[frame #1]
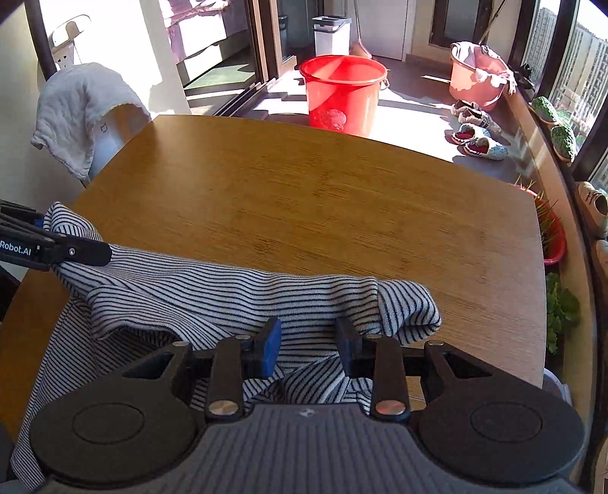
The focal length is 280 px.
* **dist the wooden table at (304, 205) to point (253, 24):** 145.0 centimeters.
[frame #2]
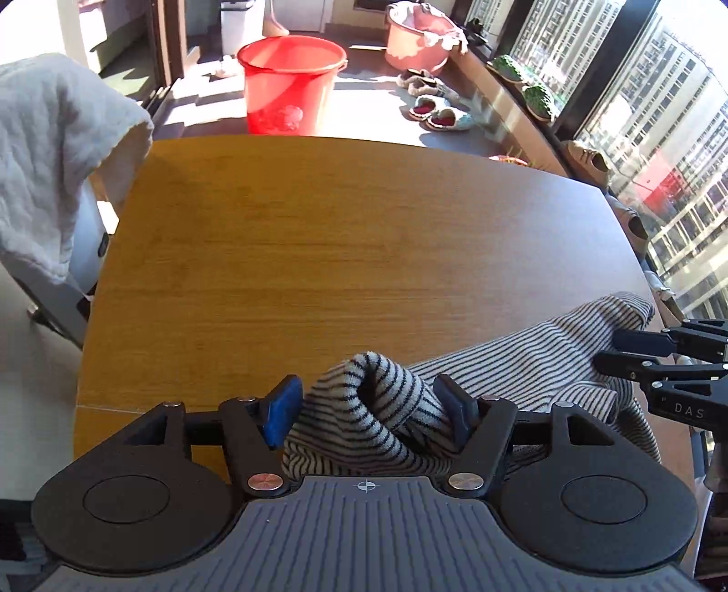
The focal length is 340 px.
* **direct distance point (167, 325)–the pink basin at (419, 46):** 176.0 centimeters.
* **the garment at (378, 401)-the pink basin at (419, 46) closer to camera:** The garment.
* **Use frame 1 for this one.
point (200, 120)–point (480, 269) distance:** 41.1 centimeters.
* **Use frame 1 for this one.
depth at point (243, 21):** 159.1 centimeters.
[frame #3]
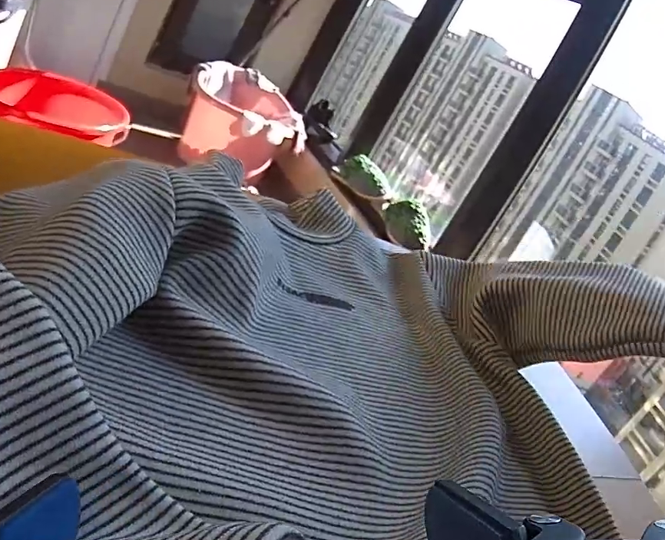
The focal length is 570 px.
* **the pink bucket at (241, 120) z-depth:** 183.3 centimeters.
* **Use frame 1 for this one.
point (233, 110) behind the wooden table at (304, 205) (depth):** 93.6 centimeters.
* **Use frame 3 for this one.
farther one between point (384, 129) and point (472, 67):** Point (384, 129).
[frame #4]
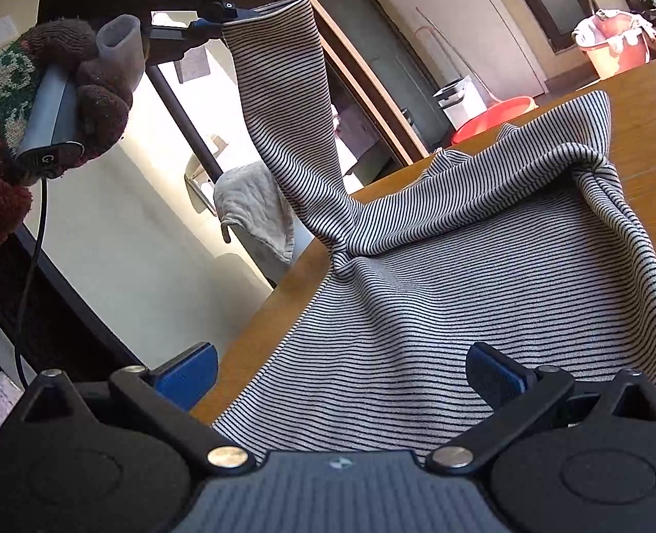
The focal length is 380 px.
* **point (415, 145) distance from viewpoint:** 177.2 centimeters.
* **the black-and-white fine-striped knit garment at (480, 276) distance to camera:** 24.3 centimeters.
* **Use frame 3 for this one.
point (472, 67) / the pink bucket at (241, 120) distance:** 75.9 centimeters.
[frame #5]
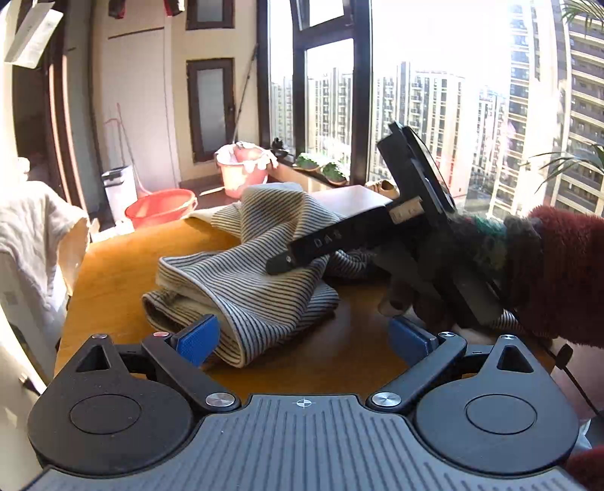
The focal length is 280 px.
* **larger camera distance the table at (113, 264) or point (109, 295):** The table at (113, 264).
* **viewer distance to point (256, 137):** 251.9 centimeters.
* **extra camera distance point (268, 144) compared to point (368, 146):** 106.8 centimeters.
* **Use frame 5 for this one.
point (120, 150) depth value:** 187.7 centimeters.
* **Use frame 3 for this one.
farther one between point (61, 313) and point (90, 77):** Point (90, 77).
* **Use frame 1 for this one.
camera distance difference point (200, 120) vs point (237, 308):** 22.0 centimeters.
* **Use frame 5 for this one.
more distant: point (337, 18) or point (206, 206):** Point (206, 206).
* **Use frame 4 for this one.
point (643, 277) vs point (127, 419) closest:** Point (127, 419).
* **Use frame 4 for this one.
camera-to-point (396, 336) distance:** 23.8 centimeters.
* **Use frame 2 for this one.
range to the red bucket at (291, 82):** 78.0 centimeters.
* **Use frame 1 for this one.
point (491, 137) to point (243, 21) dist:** 195.1 centimeters.
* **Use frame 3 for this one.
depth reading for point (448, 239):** 148.3 centimeters.
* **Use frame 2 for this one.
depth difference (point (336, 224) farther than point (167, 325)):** 6.5 centimeters.
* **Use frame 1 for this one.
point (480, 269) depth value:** 22.3 centimeters.
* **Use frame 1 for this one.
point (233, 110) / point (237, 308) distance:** 132.7 centimeters.
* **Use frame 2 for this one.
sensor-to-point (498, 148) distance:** 129.9 centimeters.
